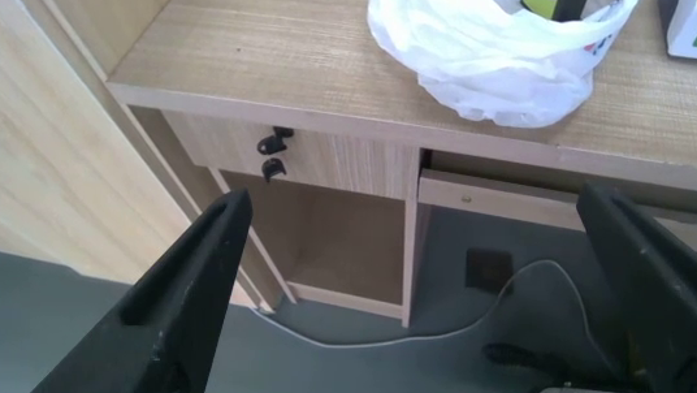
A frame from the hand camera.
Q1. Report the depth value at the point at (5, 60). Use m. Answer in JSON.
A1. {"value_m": 0.431}

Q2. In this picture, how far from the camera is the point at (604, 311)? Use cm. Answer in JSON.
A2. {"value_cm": 94.7}

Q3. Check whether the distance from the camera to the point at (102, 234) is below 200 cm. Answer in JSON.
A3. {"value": true}

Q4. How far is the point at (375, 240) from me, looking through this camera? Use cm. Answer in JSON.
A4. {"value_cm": 97.2}

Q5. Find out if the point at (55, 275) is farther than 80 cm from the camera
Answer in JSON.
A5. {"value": true}

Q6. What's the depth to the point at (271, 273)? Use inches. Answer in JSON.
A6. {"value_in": 37.4}

